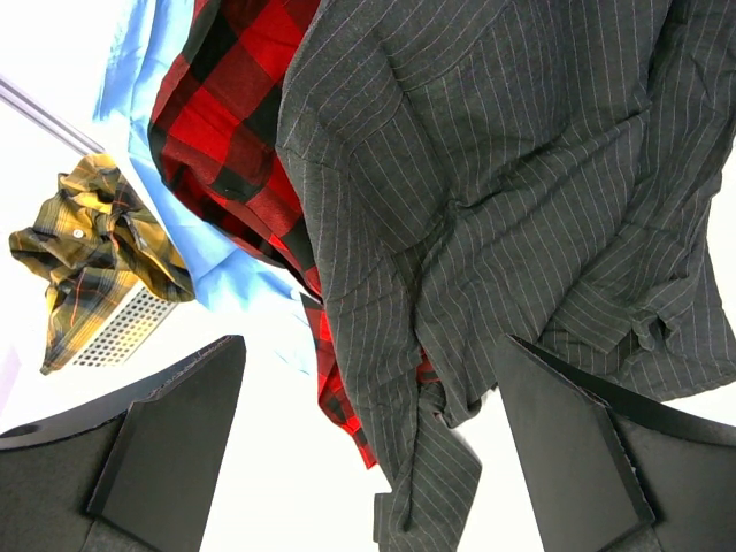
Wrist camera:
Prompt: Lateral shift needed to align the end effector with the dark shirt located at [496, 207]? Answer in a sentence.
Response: The left/right displacement of the dark shirt located at [496, 207] relative to the tool tip is 117 mm to the right.

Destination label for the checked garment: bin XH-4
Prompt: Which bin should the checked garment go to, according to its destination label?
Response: The checked garment should go to bin XH-4.

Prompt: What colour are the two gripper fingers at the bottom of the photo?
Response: Dark grey or black

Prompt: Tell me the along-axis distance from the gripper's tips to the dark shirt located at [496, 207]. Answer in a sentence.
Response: Projected onto the approach axis, the distance from the fingertips to the dark shirt located at [496, 207] comes to 238 mm.

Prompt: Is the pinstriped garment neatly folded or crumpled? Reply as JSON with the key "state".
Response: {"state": "crumpled"}

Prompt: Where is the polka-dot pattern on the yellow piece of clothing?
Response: The yellow piece of clothing has a plaid pattern, not polka dots.

